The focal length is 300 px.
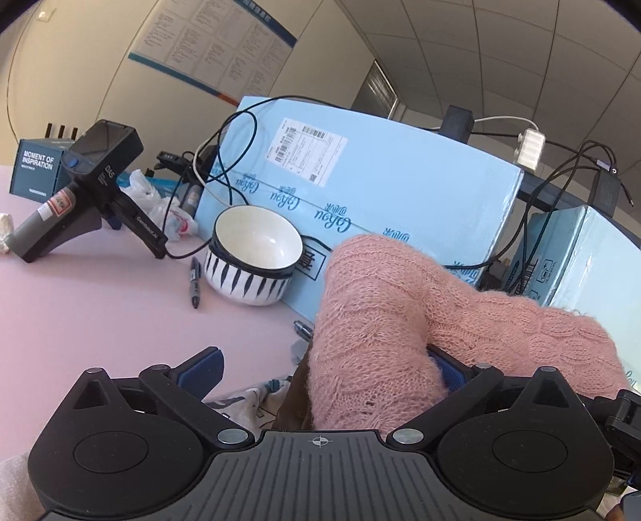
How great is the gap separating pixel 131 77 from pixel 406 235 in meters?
1.817

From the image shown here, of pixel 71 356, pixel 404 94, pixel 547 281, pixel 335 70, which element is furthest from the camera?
pixel 404 94

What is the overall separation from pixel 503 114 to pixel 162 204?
359.3cm

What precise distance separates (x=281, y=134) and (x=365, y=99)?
130.04 inches

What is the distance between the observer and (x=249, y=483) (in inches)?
1.76

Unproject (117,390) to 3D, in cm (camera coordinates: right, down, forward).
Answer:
(-6.2, 3.5, 7.1)

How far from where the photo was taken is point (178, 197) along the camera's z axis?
531 mm

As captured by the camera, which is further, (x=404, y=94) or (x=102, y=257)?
(x=404, y=94)

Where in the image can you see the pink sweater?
[384,340]

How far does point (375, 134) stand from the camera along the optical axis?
339 mm

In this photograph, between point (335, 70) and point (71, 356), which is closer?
point (71, 356)

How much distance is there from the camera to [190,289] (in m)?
0.323

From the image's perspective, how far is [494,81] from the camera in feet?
6.815

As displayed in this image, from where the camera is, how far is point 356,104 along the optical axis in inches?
117.88

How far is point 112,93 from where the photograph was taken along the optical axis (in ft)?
3.725

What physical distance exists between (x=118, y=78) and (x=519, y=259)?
1.930 meters

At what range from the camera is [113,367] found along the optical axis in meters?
0.169

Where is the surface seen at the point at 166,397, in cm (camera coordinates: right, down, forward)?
(-4.5, 3.5, 7.3)
